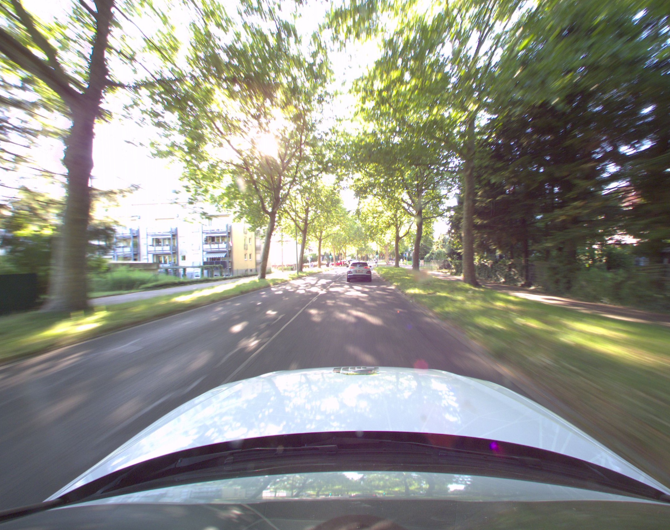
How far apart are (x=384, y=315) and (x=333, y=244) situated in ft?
234

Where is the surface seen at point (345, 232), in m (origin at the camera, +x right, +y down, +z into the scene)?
(2.24, -6.04, 52.92)

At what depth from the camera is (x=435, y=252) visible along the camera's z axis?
73.3 metres

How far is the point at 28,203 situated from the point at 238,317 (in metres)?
12.5

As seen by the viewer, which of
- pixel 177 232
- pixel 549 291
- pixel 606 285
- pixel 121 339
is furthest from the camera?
pixel 177 232

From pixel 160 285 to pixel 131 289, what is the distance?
2439 millimetres

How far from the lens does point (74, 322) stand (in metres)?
7.08

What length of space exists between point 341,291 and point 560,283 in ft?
38.9

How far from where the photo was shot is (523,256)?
65.4 ft

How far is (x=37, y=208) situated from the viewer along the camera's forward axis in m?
13.7

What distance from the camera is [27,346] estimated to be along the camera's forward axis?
17.4ft

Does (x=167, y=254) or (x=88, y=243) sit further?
(x=167, y=254)

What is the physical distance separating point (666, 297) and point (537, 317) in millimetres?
7448

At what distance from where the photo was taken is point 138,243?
1803 inches

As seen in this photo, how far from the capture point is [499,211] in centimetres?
1496

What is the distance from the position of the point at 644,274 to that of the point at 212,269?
38.8 m

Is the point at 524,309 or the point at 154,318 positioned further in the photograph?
the point at 154,318

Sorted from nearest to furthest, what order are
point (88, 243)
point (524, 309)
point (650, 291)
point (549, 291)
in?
point (524, 309), point (88, 243), point (650, 291), point (549, 291)

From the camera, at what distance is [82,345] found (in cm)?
562

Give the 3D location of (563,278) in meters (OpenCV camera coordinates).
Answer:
(12.14, 0.73, 14.21)

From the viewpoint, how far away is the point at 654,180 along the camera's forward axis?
10.3 metres

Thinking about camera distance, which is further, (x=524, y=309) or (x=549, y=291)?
(x=549, y=291)

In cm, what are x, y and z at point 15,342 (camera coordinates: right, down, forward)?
(-574, 138, 550)
